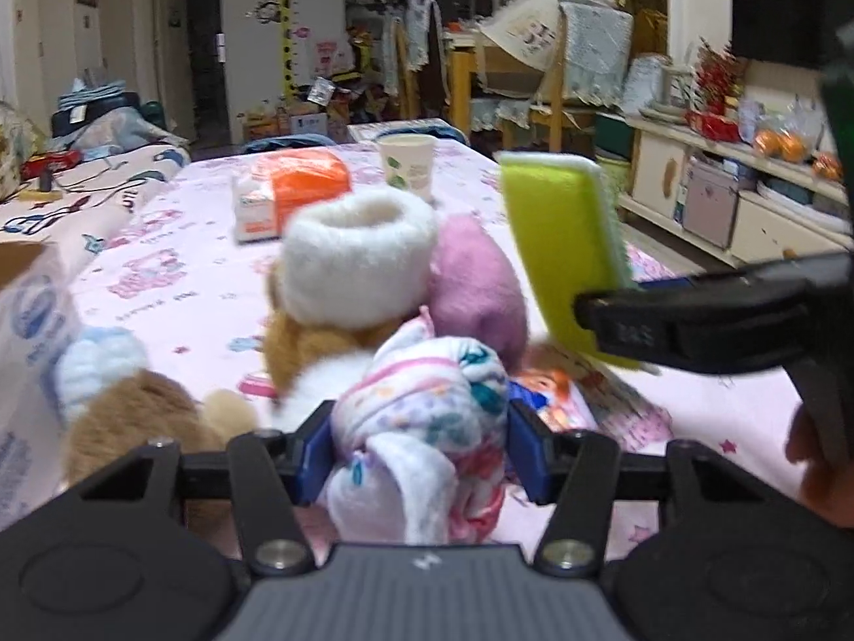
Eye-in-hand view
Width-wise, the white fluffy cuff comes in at 57 mm.
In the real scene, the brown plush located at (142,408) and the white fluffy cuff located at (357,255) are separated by 92 mm, point to point.
